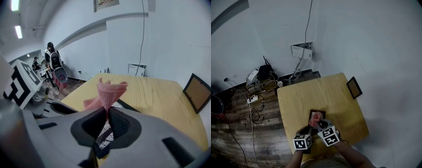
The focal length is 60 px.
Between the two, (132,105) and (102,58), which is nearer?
(132,105)

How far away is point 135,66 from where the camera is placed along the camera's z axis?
0.78 meters

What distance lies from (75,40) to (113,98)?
1745mm

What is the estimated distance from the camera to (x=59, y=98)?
1.29 metres

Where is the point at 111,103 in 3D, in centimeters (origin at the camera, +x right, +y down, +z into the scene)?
(1.1, 3.6, 10.2)

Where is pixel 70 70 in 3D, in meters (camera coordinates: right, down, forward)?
(-1.329, -0.500, 1.879)

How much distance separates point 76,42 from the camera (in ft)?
3.74

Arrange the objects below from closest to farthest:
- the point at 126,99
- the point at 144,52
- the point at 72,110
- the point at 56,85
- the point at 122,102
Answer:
the point at 72,110
the point at 122,102
the point at 126,99
the point at 144,52
the point at 56,85

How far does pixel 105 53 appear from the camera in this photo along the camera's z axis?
100.0 centimetres

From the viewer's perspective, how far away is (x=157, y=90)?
20.9 centimetres

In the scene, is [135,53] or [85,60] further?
[85,60]

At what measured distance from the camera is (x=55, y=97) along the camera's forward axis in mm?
1300

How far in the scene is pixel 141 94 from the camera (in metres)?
0.21

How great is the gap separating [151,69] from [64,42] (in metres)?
2.41

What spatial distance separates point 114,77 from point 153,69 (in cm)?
76.5

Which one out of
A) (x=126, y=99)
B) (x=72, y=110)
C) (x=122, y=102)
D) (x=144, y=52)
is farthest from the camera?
(x=144, y=52)

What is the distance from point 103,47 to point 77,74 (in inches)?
50.07

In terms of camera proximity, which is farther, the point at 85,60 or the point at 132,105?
the point at 85,60

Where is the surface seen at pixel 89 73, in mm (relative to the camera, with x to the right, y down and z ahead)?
(-436, -284, 1493)

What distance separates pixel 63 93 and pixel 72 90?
0.29m

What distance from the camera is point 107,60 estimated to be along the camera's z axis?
3.476 feet

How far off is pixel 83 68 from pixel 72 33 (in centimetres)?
95.2

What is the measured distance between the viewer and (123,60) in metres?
0.86
